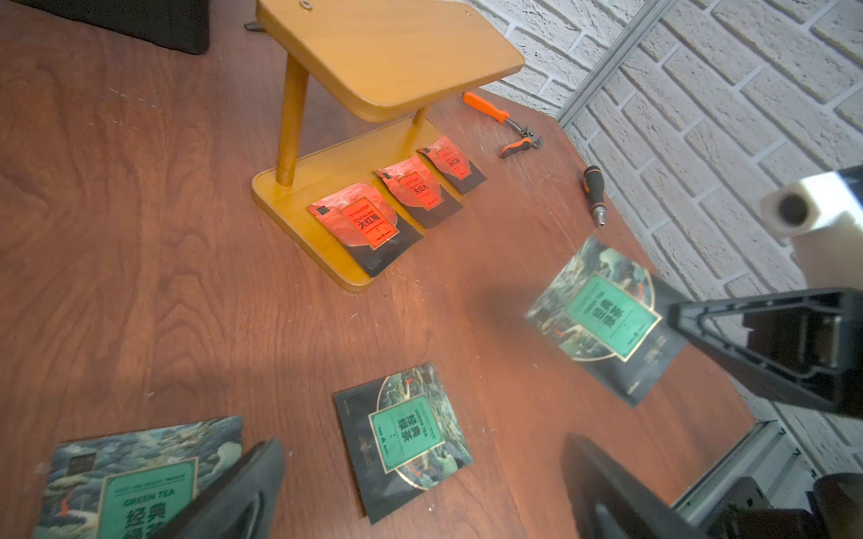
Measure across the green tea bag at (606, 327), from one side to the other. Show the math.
Actual span ≈ 7.5 cm
Edges: (579, 362), (650, 273)
Span in the image = √((650 − 579)² + (362 − 273)²) = 114 px
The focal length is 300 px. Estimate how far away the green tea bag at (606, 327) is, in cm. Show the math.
Depth = focal length × actual span / span in the image = 300 × 7.5 / 114 = 19.7 cm
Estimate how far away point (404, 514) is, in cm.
20.9
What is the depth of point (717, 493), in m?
0.35
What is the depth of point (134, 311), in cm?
19.5
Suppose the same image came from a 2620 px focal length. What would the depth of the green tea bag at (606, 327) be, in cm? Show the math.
Depth = focal length × actual span / span in the image = 2620 × 7.5 / 114 = 172.4 cm
